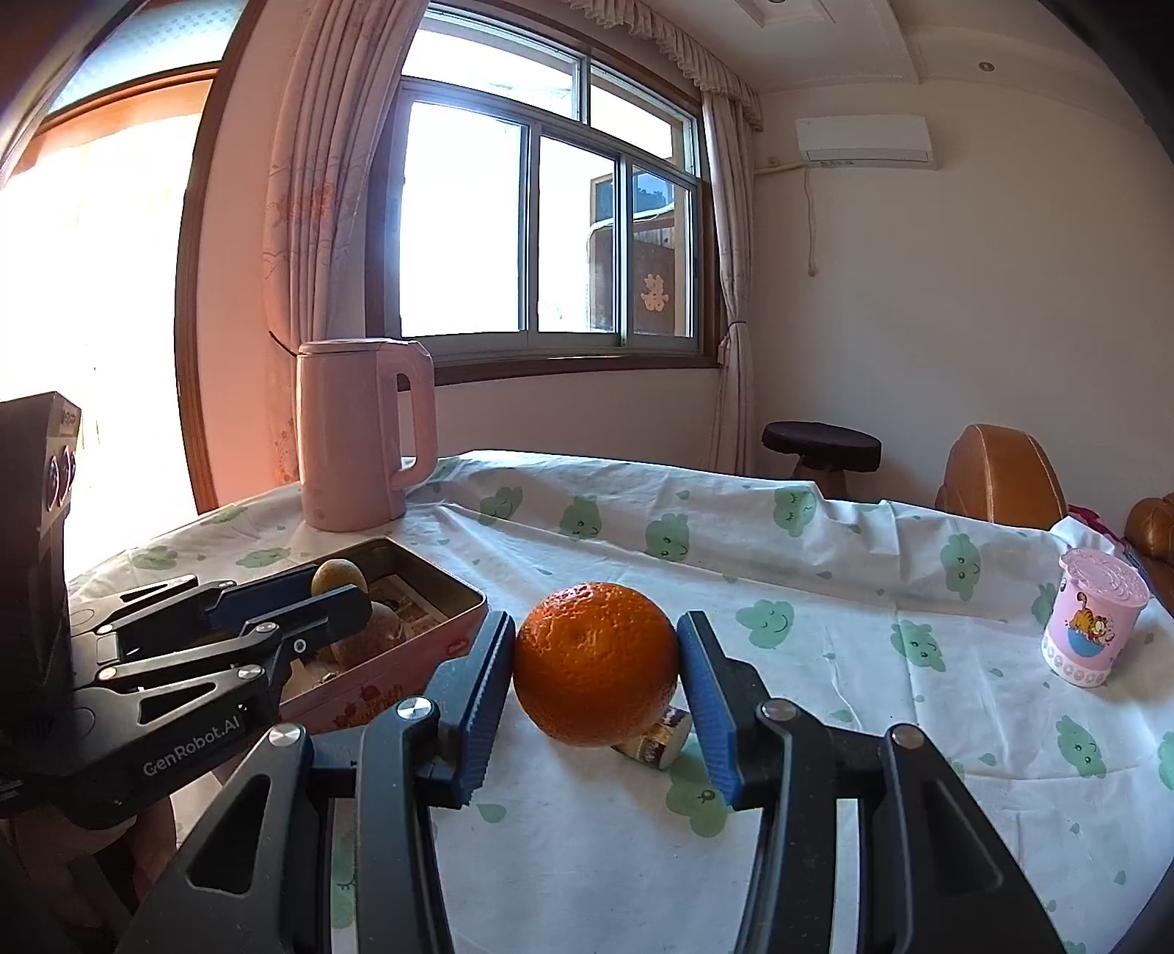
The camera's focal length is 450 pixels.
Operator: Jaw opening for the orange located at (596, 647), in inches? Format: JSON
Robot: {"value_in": 1.6}
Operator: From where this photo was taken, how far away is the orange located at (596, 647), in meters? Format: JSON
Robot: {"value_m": 0.105}
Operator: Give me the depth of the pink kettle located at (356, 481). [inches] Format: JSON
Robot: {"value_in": 18.1}
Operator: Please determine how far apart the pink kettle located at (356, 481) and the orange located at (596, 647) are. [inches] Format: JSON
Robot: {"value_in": 17.6}
